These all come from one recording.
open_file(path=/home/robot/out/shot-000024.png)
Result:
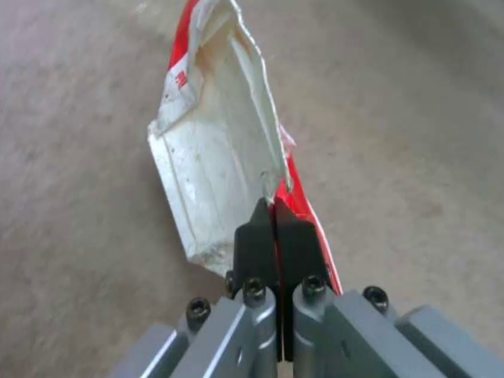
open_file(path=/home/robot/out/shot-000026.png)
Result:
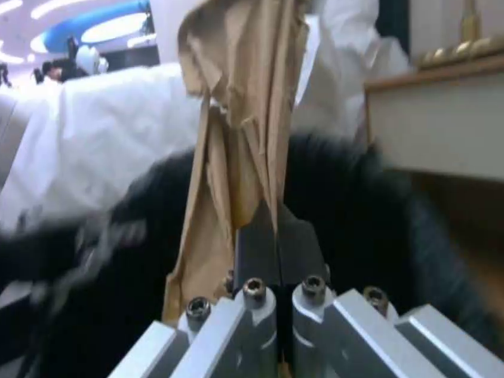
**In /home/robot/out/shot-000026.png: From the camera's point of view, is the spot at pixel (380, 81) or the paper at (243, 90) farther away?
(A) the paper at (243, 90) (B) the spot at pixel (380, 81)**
B

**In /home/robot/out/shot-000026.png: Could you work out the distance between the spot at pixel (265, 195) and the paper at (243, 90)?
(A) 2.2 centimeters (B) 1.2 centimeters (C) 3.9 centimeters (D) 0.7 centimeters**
C

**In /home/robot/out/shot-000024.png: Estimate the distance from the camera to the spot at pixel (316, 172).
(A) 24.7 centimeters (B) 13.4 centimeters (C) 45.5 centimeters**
A

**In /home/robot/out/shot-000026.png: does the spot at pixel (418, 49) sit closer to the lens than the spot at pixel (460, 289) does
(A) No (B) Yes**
A

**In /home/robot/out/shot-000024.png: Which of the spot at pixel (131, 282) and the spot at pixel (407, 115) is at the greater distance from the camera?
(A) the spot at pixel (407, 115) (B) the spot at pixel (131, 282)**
A

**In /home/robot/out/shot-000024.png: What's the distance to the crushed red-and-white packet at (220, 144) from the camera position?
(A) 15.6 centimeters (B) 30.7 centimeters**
A

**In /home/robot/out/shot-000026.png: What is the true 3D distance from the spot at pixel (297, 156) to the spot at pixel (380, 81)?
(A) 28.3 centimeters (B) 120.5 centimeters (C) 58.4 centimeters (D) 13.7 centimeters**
C

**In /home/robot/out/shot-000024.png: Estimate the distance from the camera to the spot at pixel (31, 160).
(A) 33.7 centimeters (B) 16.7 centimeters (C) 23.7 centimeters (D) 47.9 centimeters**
B

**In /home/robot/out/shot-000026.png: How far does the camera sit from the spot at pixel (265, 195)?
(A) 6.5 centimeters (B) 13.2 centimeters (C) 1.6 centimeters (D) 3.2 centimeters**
B

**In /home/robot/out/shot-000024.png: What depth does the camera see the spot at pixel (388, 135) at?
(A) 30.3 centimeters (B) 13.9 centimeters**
A

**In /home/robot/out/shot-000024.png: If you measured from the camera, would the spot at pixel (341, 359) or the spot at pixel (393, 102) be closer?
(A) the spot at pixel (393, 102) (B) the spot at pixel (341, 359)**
B

